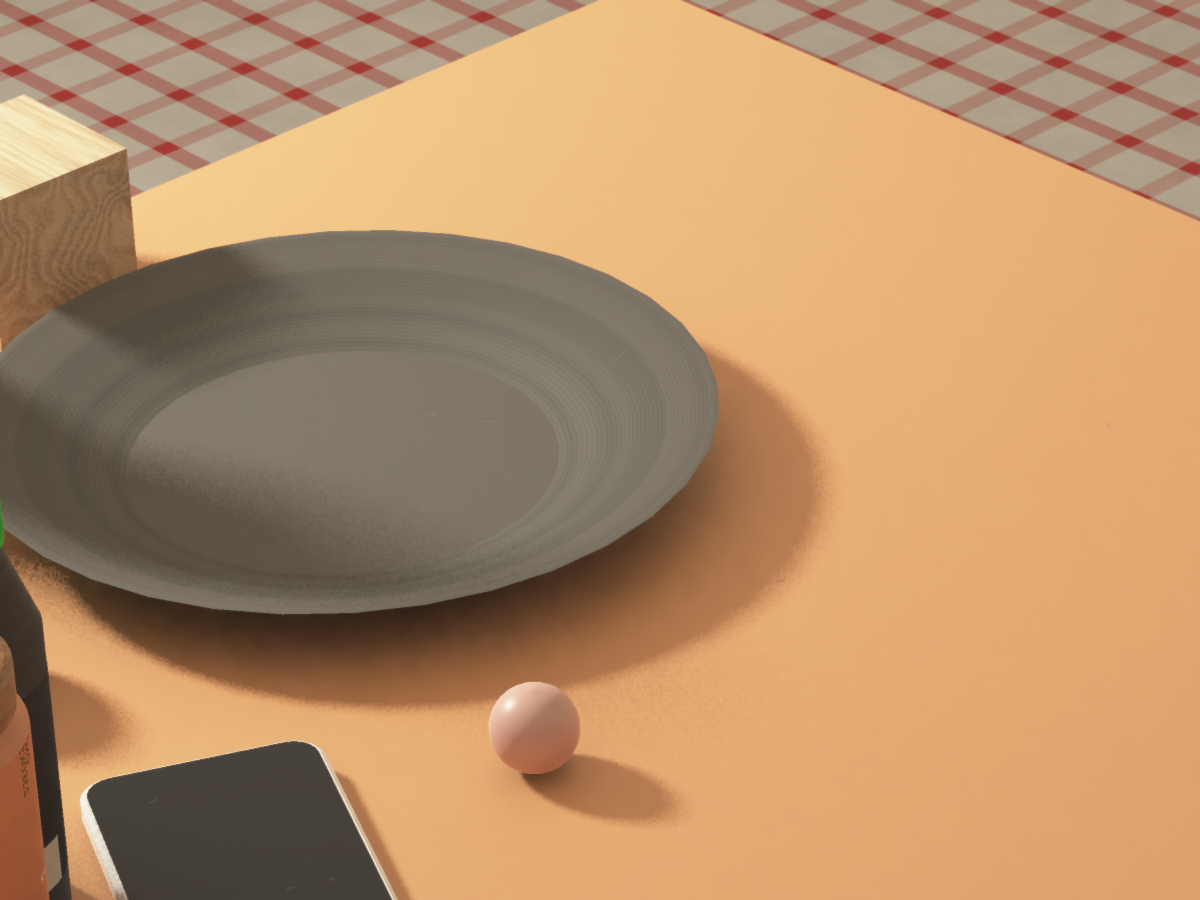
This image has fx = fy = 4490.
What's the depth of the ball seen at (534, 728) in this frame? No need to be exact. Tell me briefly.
126 centimeters.
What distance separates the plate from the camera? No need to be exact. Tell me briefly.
144 centimeters or so.
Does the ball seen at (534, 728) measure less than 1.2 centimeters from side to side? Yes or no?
No
